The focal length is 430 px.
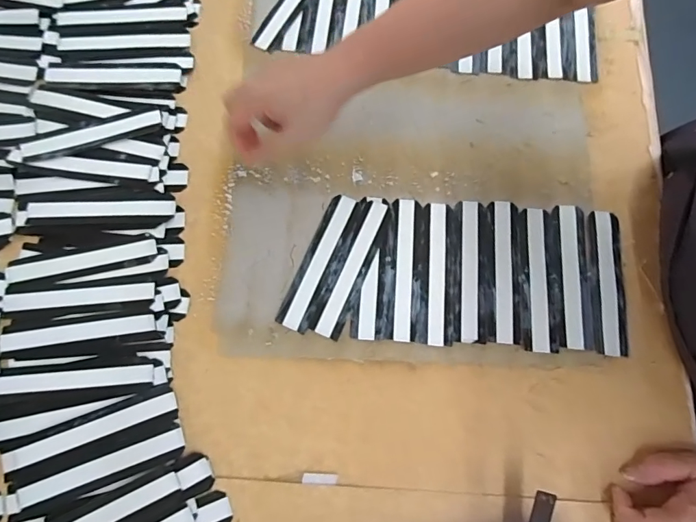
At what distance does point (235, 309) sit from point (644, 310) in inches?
15.21

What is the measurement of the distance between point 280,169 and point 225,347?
18.3cm

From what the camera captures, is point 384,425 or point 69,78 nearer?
point 384,425

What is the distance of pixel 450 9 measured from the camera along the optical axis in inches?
13.32

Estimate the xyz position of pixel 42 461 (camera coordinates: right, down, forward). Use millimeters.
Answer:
(-259, 170, 362)

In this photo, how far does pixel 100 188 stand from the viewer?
427mm

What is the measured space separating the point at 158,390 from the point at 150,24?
0.389 metres

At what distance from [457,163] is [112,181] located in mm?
349

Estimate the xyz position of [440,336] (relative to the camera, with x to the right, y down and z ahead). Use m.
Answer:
(0.086, 0.070, 0.408)

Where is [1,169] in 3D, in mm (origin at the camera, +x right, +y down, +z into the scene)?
(-338, -89, 415)

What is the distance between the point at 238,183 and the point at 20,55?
0.280 meters

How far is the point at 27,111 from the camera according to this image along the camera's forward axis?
443mm

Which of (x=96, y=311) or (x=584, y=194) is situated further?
(x=584, y=194)

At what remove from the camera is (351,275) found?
41.7 cm

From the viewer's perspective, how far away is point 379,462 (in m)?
0.381

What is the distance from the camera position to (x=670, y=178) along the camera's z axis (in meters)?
0.432

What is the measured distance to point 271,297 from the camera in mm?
412

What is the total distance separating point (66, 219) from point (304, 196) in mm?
231

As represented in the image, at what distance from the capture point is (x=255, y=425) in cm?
38.6

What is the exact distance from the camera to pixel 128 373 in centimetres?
38.2

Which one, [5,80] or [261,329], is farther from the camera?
[5,80]
